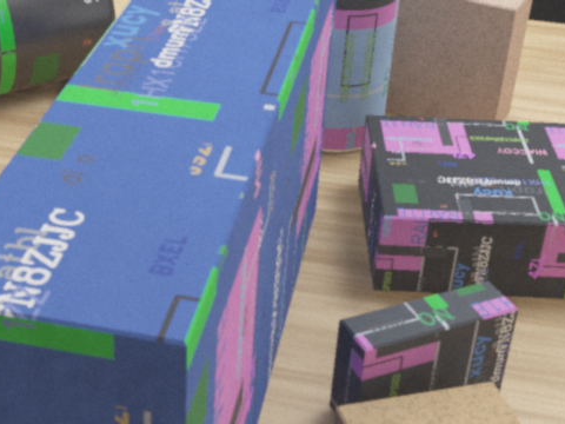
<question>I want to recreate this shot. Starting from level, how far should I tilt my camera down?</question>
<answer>33 deg.</answer>
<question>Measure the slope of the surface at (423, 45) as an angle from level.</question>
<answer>90 deg.</answer>
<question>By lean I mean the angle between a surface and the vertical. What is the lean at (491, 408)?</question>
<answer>90 deg.</answer>
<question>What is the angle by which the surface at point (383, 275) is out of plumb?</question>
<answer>0 deg.</answer>
